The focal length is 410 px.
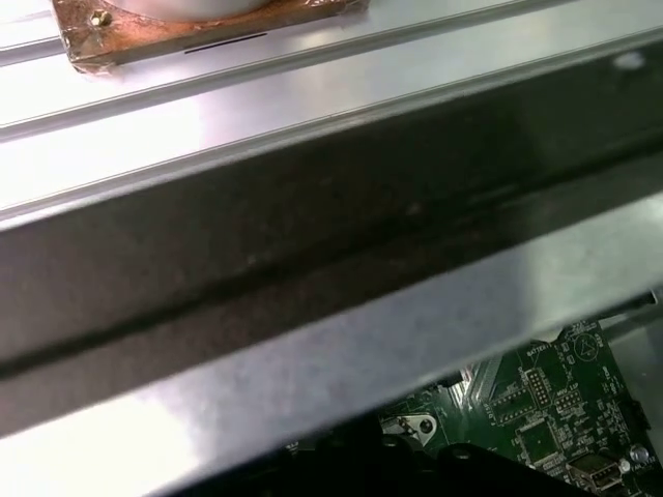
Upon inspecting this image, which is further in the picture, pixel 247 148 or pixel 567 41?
pixel 567 41

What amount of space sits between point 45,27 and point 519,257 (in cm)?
25.5

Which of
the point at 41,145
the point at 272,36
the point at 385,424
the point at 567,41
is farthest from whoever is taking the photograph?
the point at 567,41

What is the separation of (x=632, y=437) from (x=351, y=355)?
0.220 metres

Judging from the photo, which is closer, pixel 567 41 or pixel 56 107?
pixel 56 107

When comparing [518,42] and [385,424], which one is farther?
[518,42]

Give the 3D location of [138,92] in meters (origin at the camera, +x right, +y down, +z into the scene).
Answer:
(-0.094, -0.079, 0.201)

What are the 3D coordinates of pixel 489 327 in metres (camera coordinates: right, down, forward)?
(0.011, 0.005, 0.029)

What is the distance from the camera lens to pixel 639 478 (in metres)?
0.180

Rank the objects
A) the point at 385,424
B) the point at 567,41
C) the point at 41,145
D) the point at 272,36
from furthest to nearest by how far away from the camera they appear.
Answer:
1. the point at 567,41
2. the point at 272,36
3. the point at 41,145
4. the point at 385,424

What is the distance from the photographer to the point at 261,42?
215 mm

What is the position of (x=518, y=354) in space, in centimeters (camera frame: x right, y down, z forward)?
(8.5, 4.6, 18.3)

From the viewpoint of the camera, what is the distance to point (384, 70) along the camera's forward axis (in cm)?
22.0

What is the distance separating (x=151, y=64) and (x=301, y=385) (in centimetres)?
22.4

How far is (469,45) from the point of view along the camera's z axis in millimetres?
230

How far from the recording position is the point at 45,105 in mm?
194

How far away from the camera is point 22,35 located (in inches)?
7.80

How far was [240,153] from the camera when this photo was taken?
0.202 metres

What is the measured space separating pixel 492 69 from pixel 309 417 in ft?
0.819

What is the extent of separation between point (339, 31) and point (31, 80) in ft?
0.509

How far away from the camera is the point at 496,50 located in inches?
9.10

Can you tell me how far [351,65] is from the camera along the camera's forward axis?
0.219 meters

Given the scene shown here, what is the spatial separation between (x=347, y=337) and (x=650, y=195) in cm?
2.7
